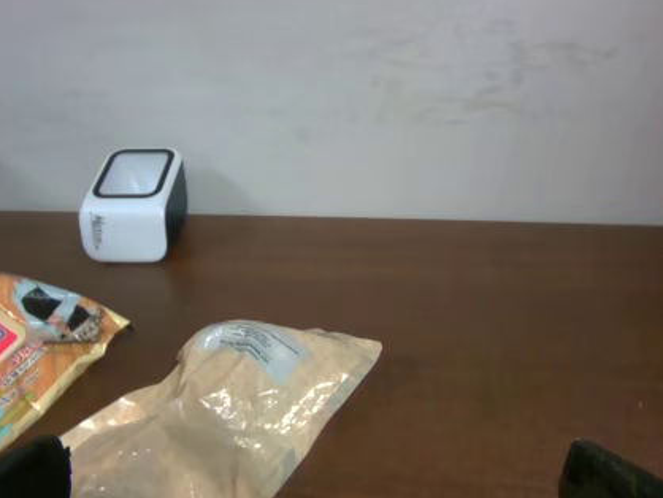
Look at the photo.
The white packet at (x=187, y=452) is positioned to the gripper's left.
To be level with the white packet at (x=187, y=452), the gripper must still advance 14.8 centimeters.
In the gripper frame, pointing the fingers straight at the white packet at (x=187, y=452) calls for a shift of 7.1 centimeters left and 13.9 centimeters down.
